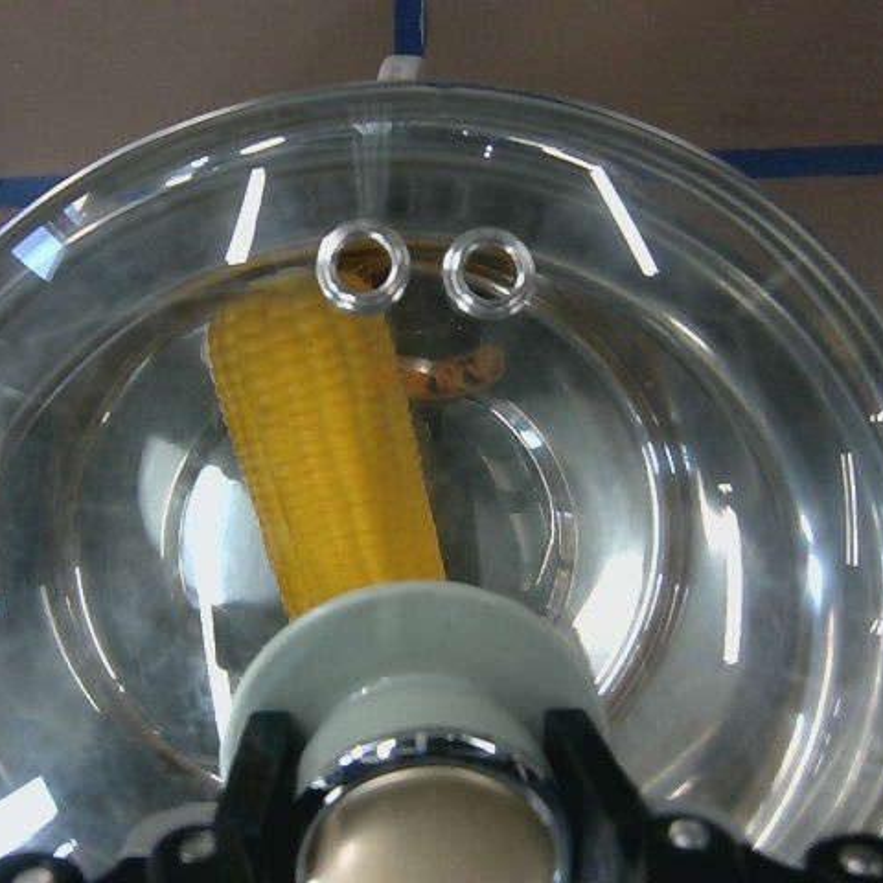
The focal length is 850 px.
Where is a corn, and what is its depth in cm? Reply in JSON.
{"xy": [321, 458], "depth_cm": 21.6}
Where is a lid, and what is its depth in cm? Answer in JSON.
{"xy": [677, 458], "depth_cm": 23.8}
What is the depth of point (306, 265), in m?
0.191
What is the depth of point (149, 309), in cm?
18.4
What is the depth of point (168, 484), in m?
0.263
